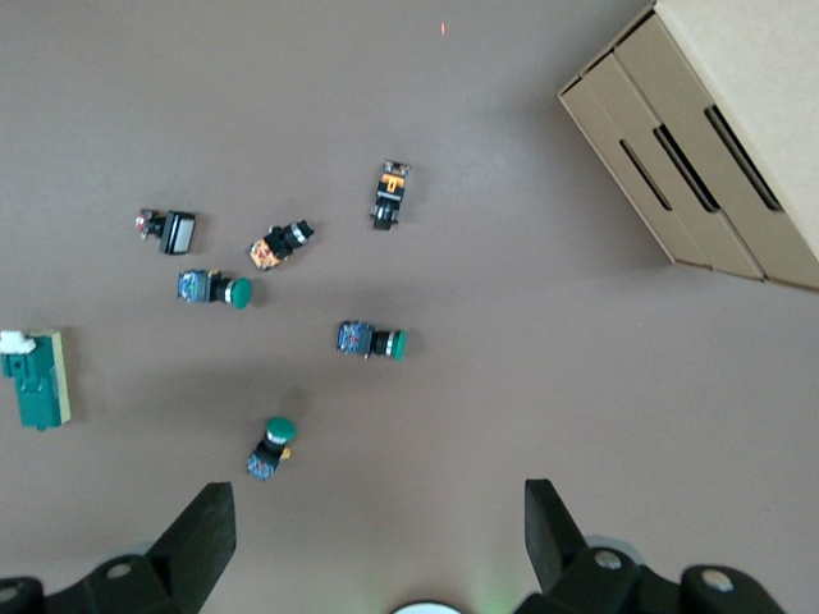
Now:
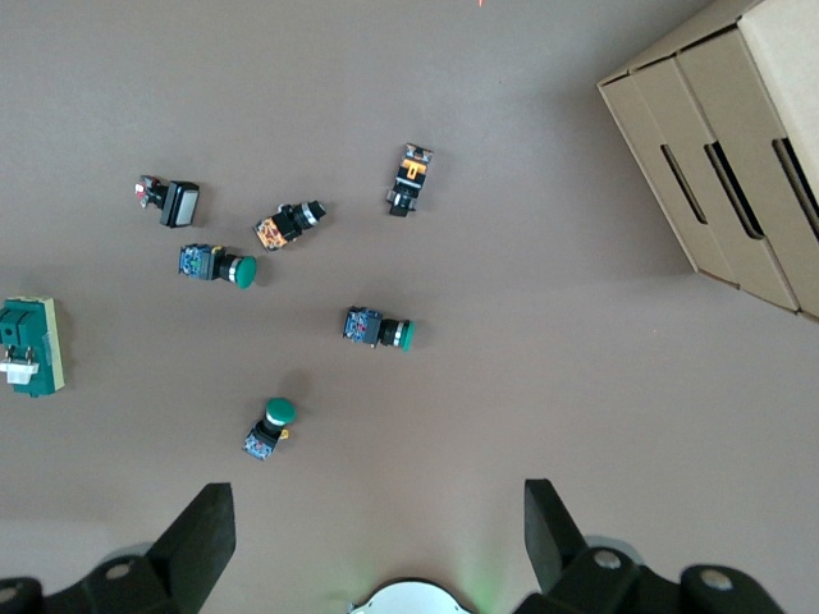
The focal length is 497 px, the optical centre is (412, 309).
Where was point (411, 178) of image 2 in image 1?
[391, 191]
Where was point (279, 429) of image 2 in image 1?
[280, 447]
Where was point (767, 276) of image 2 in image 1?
[731, 249]
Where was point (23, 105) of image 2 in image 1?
[34, 153]
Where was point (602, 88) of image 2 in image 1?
[561, 97]
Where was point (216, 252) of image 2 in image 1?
[213, 276]
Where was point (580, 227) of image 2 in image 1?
[556, 227]
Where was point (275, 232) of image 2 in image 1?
[267, 251]
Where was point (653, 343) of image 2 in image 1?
[640, 336]
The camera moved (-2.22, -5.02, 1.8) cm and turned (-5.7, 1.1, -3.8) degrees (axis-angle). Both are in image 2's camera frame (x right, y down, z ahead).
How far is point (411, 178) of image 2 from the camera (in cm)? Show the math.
Match in image 1: (391, 191)
Lens distortion: small
Without the rotation = (391, 191) rotated by (5.7, -1.1, 3.8) degrees = (390, 136)
Disparity in y = 136 - 178 = -42 px
Pixels from centre = 136 - 309 = -173 px
Depth = (focal length × move down - pixels from centre × move ahead) / disparity = (497 × (-5.02) - (-173) × 1.8) / (-42) = (-2494.94 - (-311.4)) / (-42) = -2183.54 / (-42) = 52.0 cm
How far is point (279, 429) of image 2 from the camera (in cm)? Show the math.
Match in image 1: (280, 447)
Lens distortion: small
Without the rotation = (280, 447) rotated by (5.7, -1.1, 3.8) degrees = (266, 387)
Disparity in y = 387 - 429 = -42 px
Pixels from centre = 387 - 309 = 78 px
Depth = (focal length × move down - pixels from centre × move ahead) / disparity = (497 × (-5.02) - 78 × 1.8) / (-42) = (-2494.94 - 140.4) / (-42) = -2635.34 / (-42) = 62.7 cm
